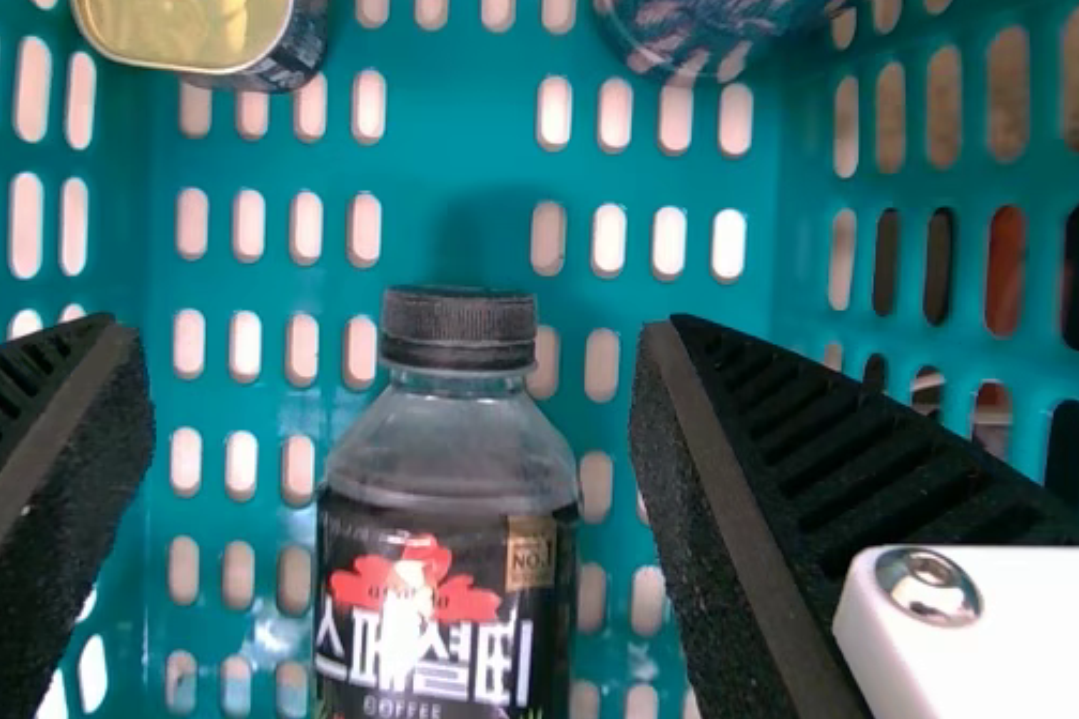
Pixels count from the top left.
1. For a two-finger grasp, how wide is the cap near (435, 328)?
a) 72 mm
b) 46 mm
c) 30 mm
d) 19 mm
d)
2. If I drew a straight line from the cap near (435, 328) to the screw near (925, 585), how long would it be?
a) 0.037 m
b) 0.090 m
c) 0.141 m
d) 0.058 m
c)
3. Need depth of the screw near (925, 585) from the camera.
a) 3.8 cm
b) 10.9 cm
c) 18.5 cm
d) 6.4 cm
d)
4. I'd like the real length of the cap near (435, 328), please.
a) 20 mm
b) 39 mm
b)
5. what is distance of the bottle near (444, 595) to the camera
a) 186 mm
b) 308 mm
a)
